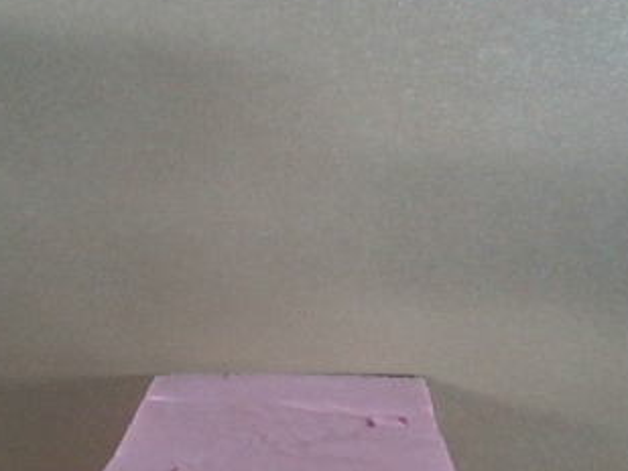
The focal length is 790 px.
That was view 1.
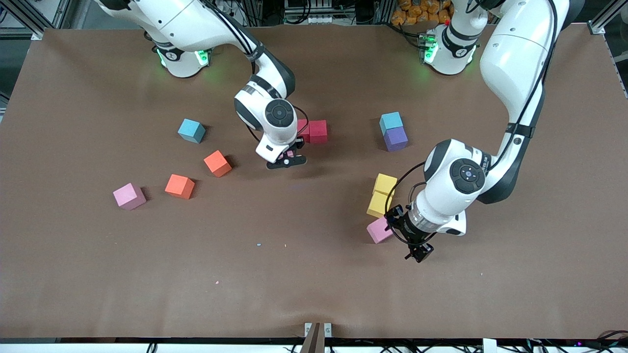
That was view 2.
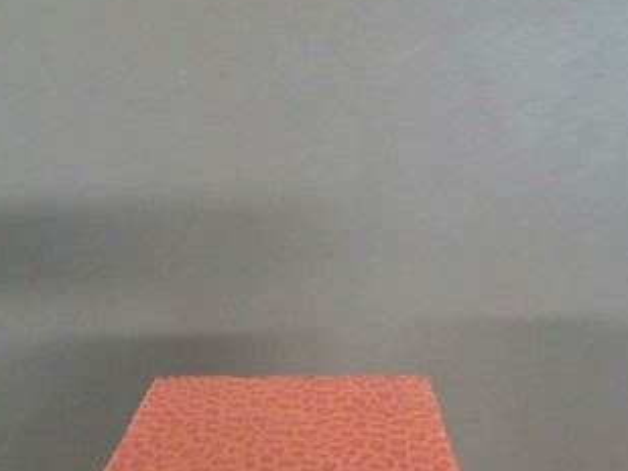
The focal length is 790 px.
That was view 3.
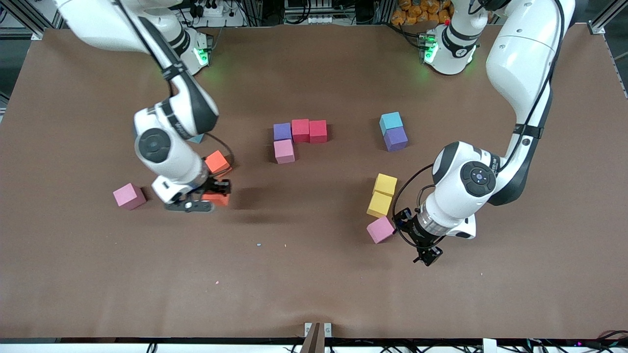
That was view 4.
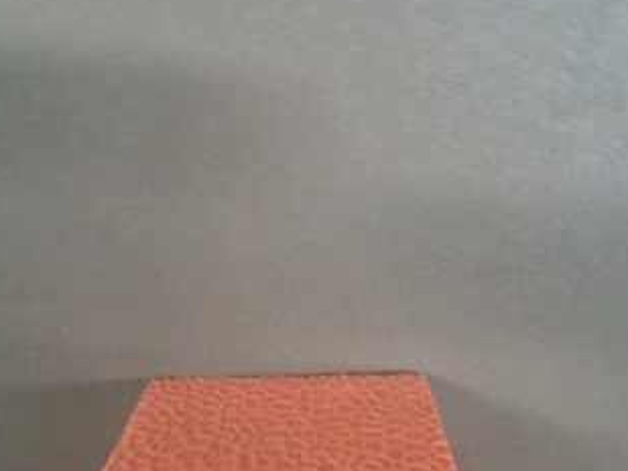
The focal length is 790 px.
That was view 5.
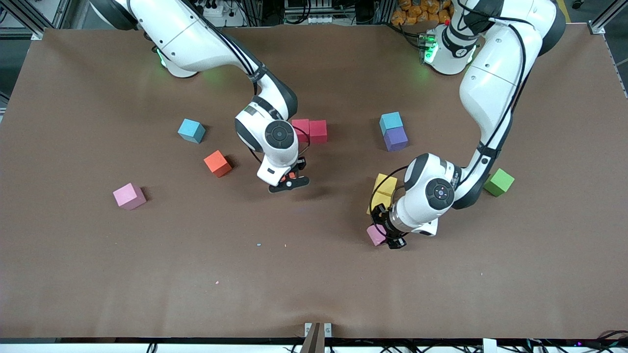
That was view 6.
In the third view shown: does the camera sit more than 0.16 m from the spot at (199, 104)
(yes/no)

Yes

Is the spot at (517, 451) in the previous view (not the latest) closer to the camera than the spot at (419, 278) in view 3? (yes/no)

Yes

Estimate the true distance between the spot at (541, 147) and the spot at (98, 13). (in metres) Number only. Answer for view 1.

0.094

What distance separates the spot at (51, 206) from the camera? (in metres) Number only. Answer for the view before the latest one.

0.166

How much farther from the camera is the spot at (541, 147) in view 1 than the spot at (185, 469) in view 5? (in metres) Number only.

0.038

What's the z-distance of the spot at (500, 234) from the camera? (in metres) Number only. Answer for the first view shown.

0.170

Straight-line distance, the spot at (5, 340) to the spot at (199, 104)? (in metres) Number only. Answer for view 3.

0.110

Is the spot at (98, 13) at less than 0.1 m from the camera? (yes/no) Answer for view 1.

No

